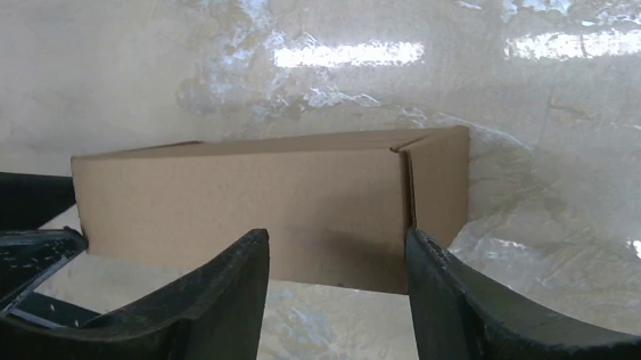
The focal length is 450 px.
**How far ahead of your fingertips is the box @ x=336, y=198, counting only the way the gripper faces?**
1.2 cm

